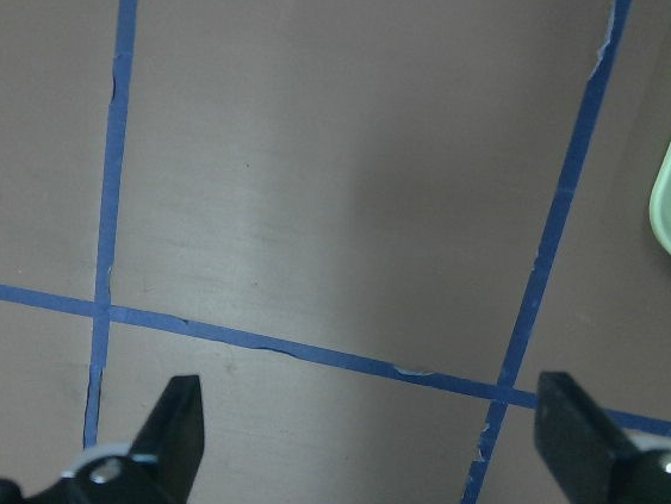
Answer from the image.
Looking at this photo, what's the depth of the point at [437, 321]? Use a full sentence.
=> The distance between the lens and the point at [437, 321] is 12.4 inches.
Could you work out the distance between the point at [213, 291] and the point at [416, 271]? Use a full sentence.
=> The distance separating the point at [213, 291] and the point at [416, 271] is roughly 4.6 inches.
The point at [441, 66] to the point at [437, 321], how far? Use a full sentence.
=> Between the point at [441, 66] and the point at [437, 321], the distance is 5.4 inches.
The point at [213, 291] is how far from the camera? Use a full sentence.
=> The depth of the point at [213, 291] is 12.6 inches.
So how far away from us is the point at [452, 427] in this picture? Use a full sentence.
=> The distance between the lens and the point at [452, 427] is 13.0 inches.
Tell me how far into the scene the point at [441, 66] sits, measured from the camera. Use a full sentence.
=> The point at [441, 66] has a depth from the camera of 11.1 inches.
